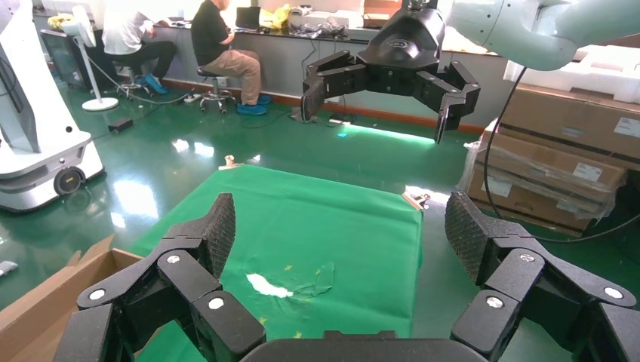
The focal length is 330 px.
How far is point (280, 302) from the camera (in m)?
0.603
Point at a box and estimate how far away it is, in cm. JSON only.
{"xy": [580, 124], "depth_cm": 156.5}
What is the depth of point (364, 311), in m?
0.595
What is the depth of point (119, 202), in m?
2.116
